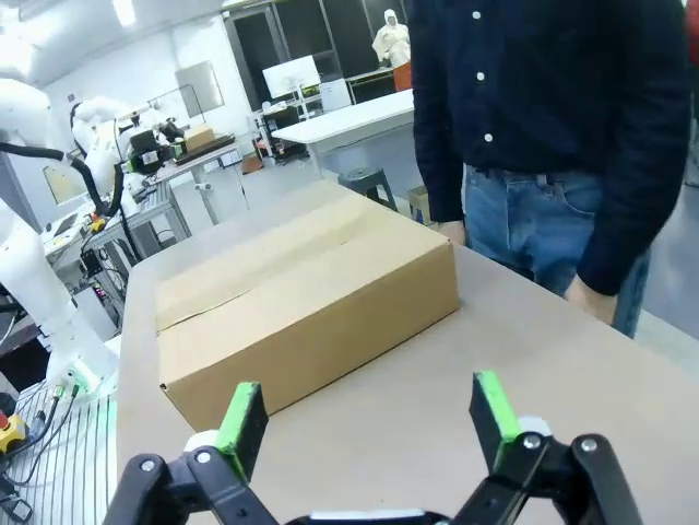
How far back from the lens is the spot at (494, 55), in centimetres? Estimated at 43.5 centimetres.
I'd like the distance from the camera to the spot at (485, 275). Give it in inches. Close to 21.0 inches.
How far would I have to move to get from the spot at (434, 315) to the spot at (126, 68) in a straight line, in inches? Straight line: 199.0 inches.
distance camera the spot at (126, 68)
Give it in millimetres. Maybe 3813 millimetres.
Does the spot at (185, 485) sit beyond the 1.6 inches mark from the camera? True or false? True
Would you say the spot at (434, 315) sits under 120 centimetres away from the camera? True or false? True
